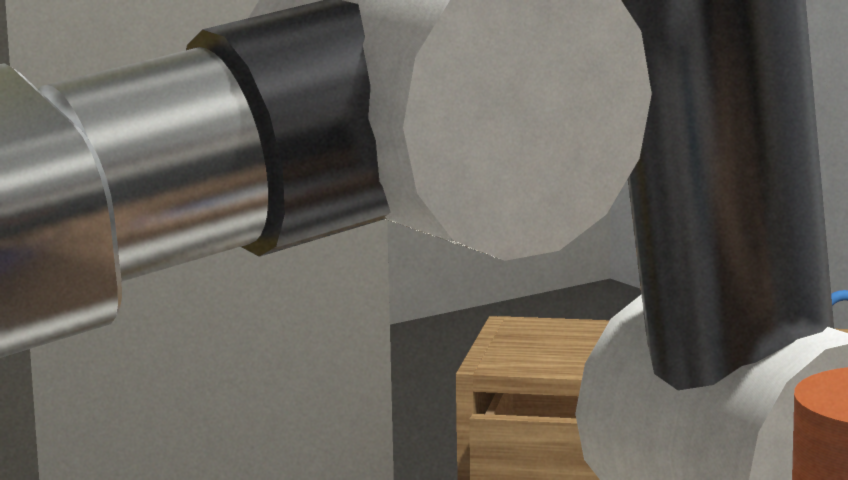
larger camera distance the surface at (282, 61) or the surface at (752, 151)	The surface at (752, 151).
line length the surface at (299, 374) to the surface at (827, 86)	2557 millimeters.
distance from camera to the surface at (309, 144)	562 millimeters.
